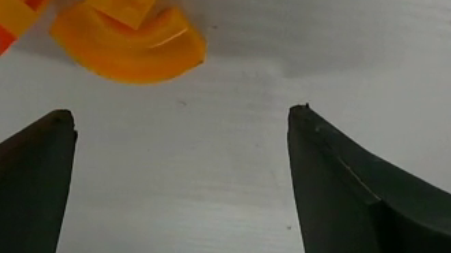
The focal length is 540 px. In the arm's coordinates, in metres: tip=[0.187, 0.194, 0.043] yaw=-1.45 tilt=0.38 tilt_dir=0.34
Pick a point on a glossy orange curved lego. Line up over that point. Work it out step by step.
Glossy orange curved lego: pixel (110, 32)
Going straight down, the gripper lands at: (188, 80)
Gap right in the image ≈ -0.021 m
Gap up in the image ≈ 0.021 m
Image right, in the arm's axes = (cos(yaw), sin(yaw)) = (cos(-1.45), sin(-1.45)) = (0.121, -0.993)
Image up, in the arm's axes = (-sin(yaw), cos(yaw)) = (0.993, 0.121)
Move = gap right × image right + gap up × image up = -0.021 × (0.121, -0.993) + 0.021 × (0.993, 0.121) = (0.018, 0.023) m
Target = tip + move = (0.187, 0.194) + (0.018, 0.023) = (0.205, 0.217) m
Distance to move = √(0.018² + 0.023²) = 0.029 m
Already lined up (within 0.02 m)? 0.029 ≥ 0.02, so no
